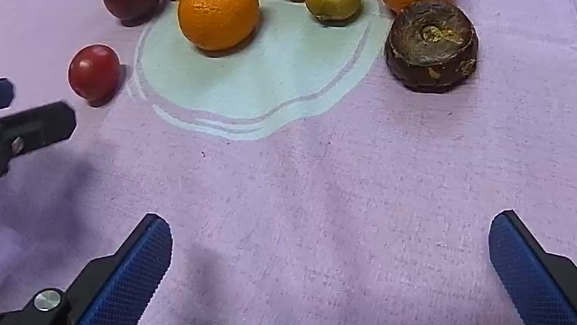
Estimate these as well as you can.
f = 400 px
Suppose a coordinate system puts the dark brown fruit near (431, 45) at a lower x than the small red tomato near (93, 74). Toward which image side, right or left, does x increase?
left
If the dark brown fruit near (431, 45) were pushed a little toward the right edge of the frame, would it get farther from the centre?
yes
